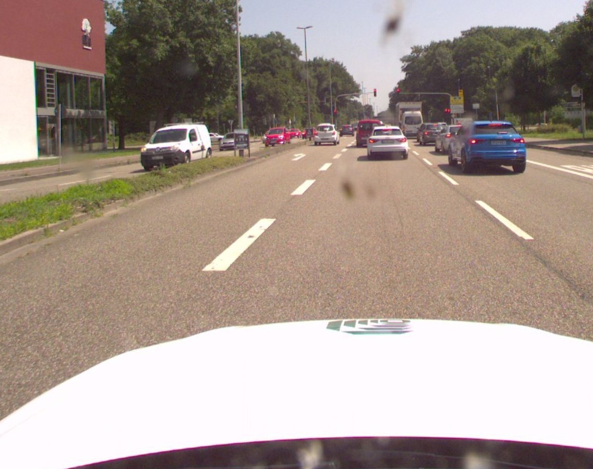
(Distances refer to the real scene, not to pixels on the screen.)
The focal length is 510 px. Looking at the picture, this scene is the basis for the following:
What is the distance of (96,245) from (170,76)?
1525 inches

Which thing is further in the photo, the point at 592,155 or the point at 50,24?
the point at 50,24

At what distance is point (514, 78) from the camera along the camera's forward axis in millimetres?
42363

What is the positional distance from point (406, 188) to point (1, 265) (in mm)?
8220

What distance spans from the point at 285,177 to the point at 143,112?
52.2 m

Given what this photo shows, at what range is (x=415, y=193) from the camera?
1115 cm

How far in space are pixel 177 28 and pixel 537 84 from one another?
107 feet

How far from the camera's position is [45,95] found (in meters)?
41.4

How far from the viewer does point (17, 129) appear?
1523 inches

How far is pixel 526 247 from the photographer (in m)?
6.13

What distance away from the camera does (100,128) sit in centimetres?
5957

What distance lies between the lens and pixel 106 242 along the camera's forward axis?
7447mm

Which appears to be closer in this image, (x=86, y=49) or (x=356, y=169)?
(x=356, y=169)

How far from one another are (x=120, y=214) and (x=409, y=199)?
5442 mm

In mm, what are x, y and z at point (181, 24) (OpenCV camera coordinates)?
(-10370, -18644, 45394)

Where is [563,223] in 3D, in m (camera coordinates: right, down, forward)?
(4.02, -0.14, 7.44)

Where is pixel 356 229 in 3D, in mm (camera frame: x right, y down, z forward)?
(907, -87, 7618)

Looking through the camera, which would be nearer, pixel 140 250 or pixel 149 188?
pixel 140 250

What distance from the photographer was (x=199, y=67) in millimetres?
44239

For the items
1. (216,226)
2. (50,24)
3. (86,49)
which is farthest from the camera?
(86,49)

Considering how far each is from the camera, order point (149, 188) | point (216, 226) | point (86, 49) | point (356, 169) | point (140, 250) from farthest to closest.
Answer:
point (86, 49)
point (356, 169)
point (149, 188)
point (216, 226)
point (140, 250)

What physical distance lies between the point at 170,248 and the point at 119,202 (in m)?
4.11

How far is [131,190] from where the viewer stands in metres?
11.4
